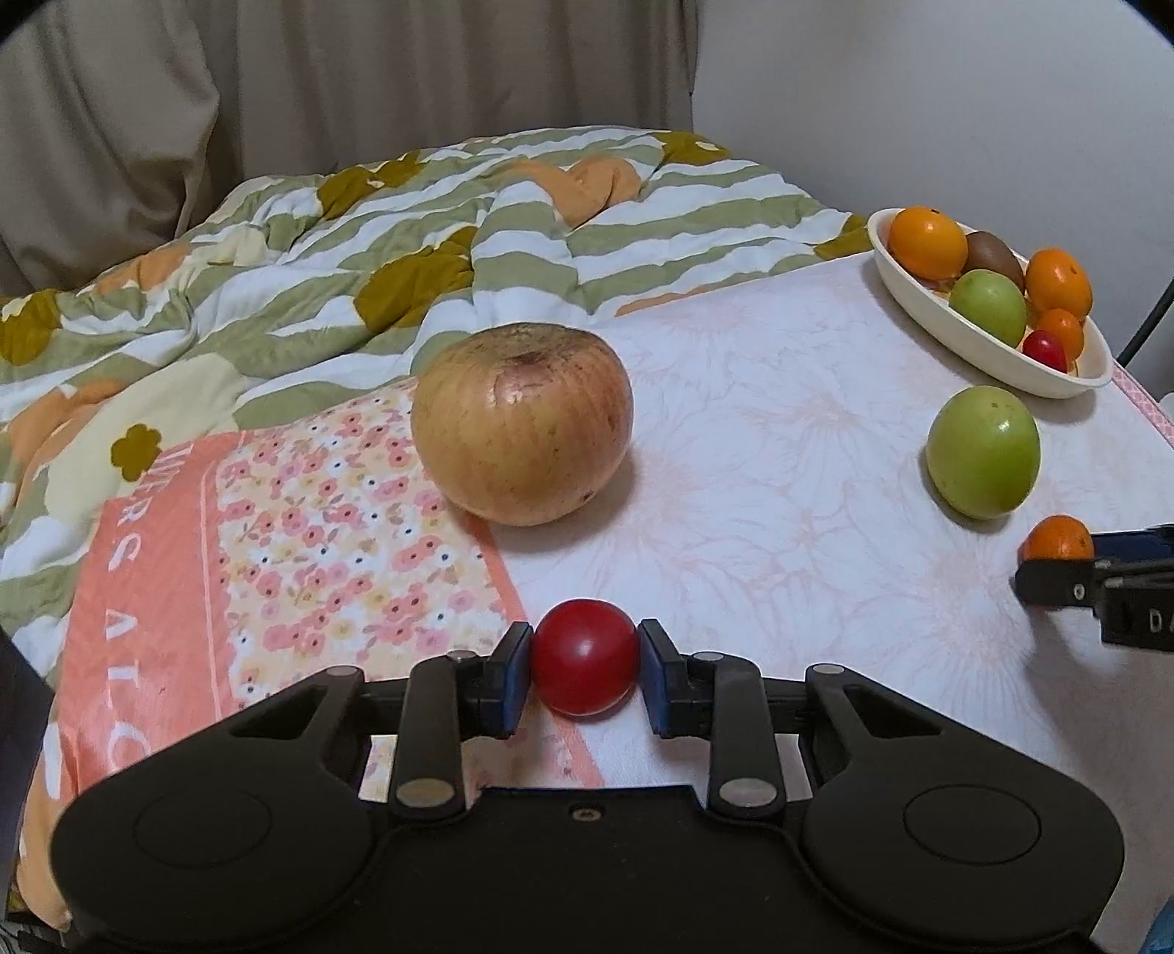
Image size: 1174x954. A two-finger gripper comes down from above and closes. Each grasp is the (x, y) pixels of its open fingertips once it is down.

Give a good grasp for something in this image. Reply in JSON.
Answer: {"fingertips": [[913, 410], [1038, 524]]}

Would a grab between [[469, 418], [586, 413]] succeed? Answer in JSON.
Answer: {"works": false, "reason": "too_narrow"}

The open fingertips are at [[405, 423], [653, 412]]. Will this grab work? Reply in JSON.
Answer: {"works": true}

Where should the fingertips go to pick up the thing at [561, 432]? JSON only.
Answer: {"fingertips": [[392, 452], [659, 417]]}

